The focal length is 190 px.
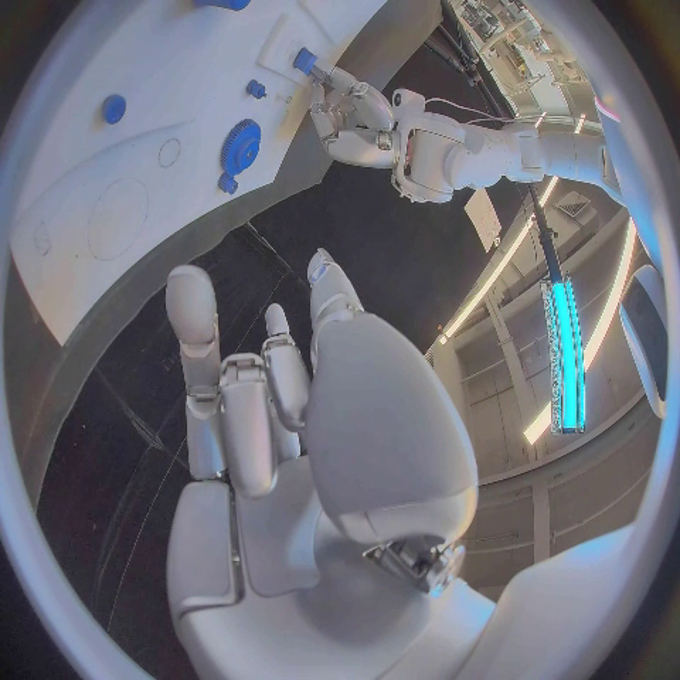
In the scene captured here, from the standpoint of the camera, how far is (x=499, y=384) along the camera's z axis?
7.017ft

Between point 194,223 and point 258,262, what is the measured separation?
64.8 cm

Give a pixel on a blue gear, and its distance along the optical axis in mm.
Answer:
[240, 143], 158 mm

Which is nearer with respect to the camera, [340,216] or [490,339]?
[340,216]

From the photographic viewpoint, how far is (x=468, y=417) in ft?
7.70

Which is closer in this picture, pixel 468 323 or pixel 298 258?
pixel 298 258

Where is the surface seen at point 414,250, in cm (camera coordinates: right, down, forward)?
(46.3, -41.3, 99.3)

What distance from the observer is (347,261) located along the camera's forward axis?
3.268 feet

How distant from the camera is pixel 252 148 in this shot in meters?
0.18

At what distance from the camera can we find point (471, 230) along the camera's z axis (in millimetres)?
945

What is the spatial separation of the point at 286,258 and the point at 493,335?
2.90 meters

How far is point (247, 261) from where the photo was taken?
0.77 meters

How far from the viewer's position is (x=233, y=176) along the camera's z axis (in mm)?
194

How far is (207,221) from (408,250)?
101.8 cm

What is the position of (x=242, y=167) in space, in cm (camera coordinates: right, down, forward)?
(-11.4, -17.4, 18.8)

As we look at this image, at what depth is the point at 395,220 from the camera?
3.059ft

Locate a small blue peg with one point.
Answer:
(303, 61)

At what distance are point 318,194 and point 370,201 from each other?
0.27 m

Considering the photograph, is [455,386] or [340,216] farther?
[455,386]
